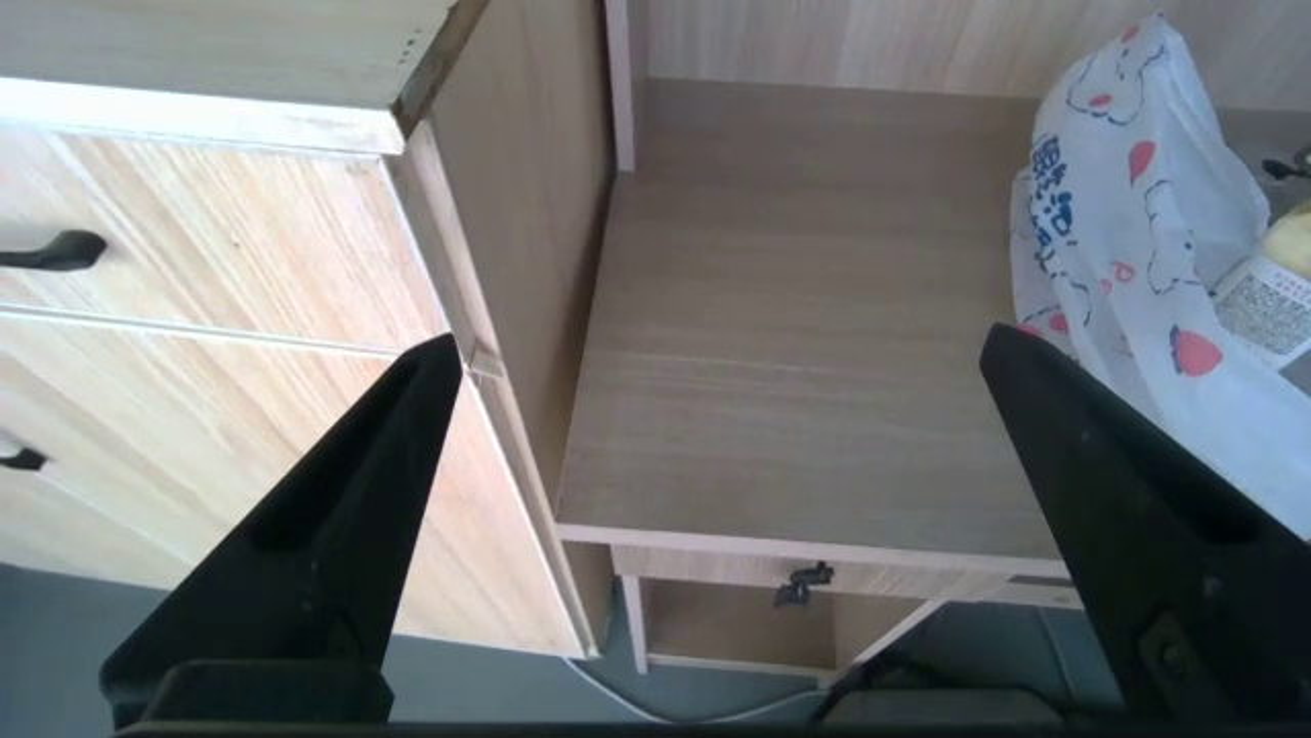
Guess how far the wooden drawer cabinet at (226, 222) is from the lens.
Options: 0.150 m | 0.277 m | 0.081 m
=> 0.277 m
